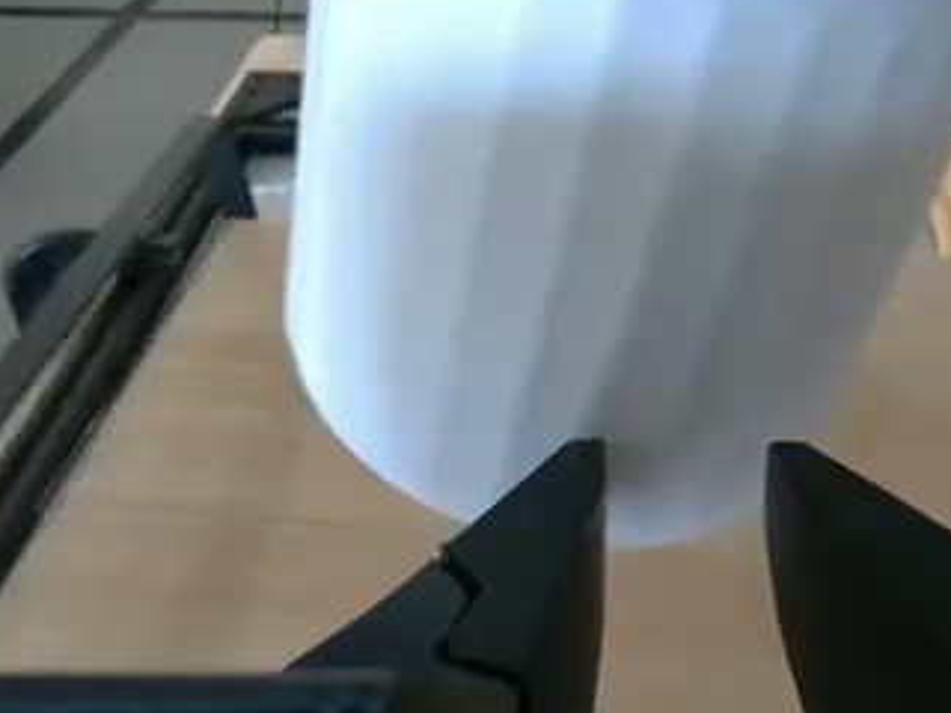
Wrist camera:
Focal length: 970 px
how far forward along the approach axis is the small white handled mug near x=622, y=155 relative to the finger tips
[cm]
0.6 centimeters

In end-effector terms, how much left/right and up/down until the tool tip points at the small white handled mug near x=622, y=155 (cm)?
0.8 centimeters to the left and 3.6 centimeters up

